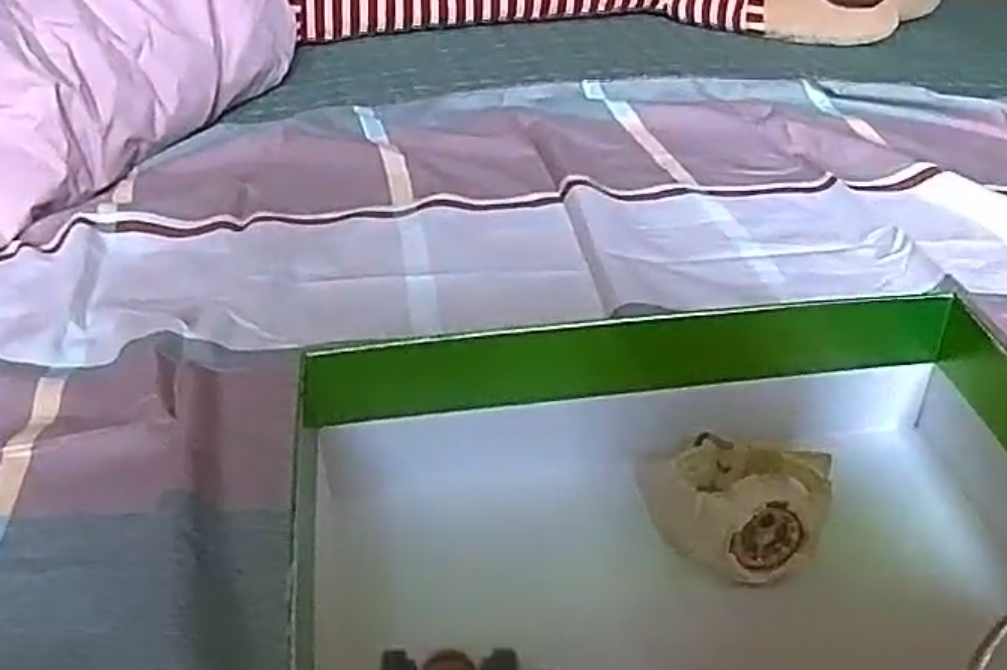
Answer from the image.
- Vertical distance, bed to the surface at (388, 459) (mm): 18
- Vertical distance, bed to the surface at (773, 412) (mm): 21
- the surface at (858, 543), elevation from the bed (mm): 0
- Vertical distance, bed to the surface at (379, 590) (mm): 0
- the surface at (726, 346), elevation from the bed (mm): 55
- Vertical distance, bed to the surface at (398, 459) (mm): 18
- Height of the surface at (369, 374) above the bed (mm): 59
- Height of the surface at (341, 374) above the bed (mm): 61
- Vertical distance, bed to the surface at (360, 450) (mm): 24
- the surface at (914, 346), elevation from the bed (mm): 47
